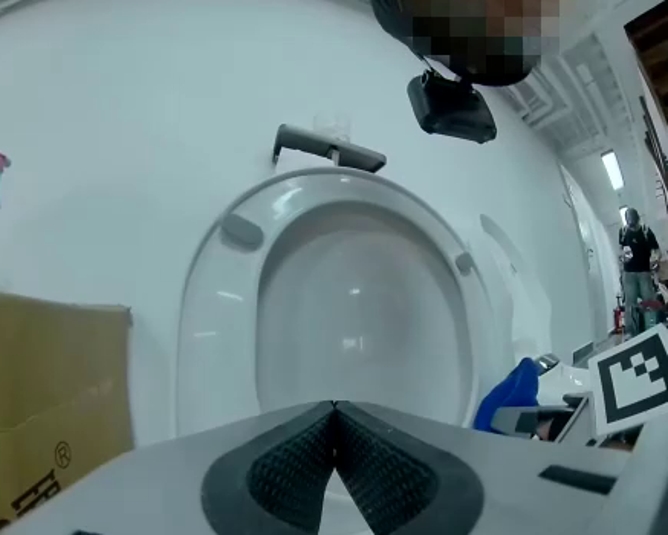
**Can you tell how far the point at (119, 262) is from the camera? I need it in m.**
0.394 m

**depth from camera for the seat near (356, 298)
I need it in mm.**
237 mm

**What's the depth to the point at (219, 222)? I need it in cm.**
20.4 cm

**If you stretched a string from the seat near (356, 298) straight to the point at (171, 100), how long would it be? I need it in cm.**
78.2 cm

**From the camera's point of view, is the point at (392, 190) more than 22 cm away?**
yes

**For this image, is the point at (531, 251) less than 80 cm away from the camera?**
no

